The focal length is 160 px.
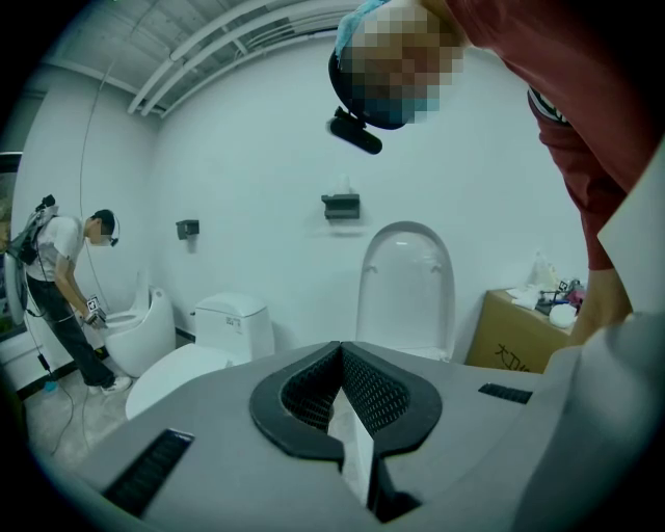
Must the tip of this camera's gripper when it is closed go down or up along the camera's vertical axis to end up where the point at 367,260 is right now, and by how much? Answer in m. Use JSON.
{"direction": "up", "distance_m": 0.068}

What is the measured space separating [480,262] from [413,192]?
0.52m

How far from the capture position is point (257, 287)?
874mm

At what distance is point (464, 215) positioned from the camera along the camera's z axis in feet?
2.11

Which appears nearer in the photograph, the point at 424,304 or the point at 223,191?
the point at 424,304

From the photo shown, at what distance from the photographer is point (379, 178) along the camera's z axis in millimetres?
686

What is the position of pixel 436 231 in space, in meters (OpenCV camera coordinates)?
(0.480, -0.161, 0.680)

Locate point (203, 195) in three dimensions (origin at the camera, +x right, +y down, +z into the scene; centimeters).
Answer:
(-93.6, -47.7, 84.5)

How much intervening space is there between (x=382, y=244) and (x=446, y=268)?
0.26 metres

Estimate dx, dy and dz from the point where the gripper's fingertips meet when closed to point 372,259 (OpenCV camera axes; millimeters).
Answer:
(116, -72, 443)

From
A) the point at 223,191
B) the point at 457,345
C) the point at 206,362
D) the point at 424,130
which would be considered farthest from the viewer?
the point at 223,191

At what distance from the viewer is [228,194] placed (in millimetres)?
814

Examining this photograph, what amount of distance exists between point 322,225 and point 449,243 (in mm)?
637

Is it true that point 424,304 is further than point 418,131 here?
No

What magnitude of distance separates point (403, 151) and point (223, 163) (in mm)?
1080

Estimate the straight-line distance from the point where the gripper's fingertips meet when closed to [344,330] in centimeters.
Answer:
78.9

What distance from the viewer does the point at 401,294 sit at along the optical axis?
1.831 feet

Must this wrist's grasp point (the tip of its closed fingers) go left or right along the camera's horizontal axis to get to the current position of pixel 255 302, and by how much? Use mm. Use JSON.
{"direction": "left", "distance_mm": 393}

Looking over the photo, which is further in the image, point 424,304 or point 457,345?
point 457,345

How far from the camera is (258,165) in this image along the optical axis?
75.9cm

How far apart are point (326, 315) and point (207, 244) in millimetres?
932

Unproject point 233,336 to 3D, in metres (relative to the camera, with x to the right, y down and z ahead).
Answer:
(-0.456, 0.314, 0.578)

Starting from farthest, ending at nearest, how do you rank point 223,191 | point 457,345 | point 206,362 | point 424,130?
point 223,191
point 457,345
point 424,130
point 206,362

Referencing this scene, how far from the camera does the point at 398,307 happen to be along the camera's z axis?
560 millimetres

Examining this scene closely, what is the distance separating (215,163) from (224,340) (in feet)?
3.60

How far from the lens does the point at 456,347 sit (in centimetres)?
74.1

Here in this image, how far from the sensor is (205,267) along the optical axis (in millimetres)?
923
